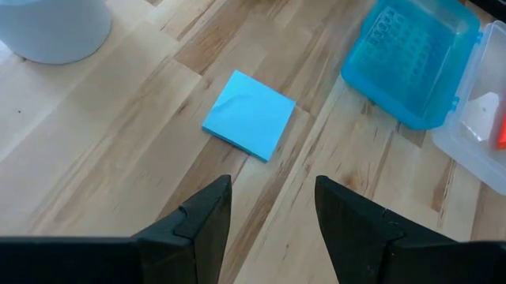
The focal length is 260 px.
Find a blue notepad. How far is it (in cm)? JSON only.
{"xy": [248, 117], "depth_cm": 26.9}
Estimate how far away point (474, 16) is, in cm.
37.0
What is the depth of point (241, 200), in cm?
25.2
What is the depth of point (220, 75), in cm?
28.5
